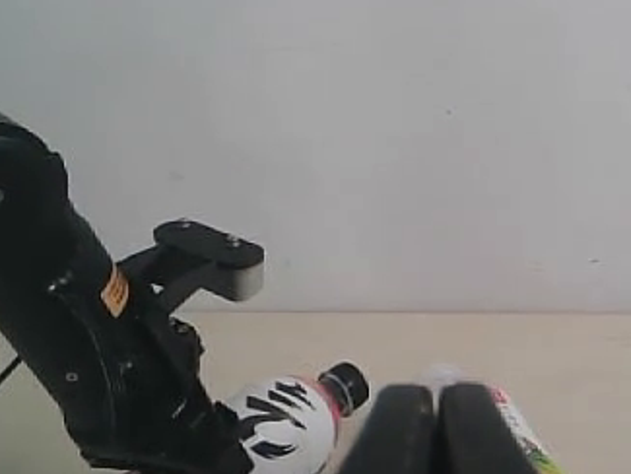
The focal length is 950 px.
How far does the spot at (111, 117) lie from the point of view of this shot? Answer in inches.
Roughly 30.8 inches.
Which one's further back, the spot at (301, 267) or the spot at (400, 80)?
The spot at (301, 267).
Between the spot at (55, 253) and the spot at (259, 187), which is further from where the shot was taken?
The spot at (259, 187).
Is the spot at (387, 249) less than 16 inches from the camera? Return a boolean.
False
Are the camera and the spot at (150, 319) more than 30 inches apart? Return a boolean.
False
how far is it the spot at (400, 80) to the spot at (387, 249)
Answer in inches.
Roughly 5.6 inches.
What's the straight distance from the spot at (259, 187) over to the spot at (111, 117)? Answer in inches.
Roughly 5.2 inches.
what's the real distance the spot at (301, 267) to the spot at (55, 253)
Answer in inches.
Roughly 15.3 inches.
